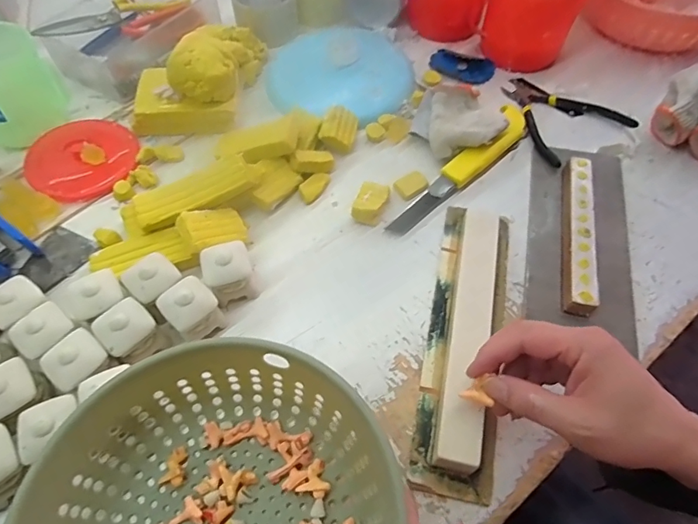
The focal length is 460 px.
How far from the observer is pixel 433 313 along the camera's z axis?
0.425 m

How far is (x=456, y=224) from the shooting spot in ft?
1.555

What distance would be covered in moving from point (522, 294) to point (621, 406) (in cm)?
16.5

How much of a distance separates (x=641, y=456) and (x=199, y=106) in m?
0.519

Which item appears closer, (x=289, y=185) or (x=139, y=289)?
(x=139, y=289)

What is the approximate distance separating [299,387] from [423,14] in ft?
1.757

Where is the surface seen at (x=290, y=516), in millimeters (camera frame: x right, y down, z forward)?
(-42, 184, 334)

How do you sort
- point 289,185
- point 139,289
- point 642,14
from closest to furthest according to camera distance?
point 139,289 < point 289,185 < point 642,14

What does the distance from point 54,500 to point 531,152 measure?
0.541 metres

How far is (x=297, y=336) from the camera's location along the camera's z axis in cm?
41.3

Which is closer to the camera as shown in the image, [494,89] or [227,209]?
[227,209]

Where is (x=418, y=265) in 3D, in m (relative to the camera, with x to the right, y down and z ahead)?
(0.069, 0.004, 0.454)

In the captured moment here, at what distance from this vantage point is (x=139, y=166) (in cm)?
50.3

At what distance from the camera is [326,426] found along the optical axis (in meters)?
0.353

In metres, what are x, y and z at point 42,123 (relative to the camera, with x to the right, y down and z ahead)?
(-0.369, -0.167, 0.558)

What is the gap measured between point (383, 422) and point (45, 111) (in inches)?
21.11

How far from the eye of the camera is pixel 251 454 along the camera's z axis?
35.7 centimetres

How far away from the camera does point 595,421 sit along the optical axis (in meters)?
0.285

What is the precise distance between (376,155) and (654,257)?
305mm

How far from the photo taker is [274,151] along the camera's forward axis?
47.5 cm

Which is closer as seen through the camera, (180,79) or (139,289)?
(139,289)

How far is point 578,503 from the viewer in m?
0.519

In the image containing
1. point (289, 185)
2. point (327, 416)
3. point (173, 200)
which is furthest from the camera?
point (289, 185)
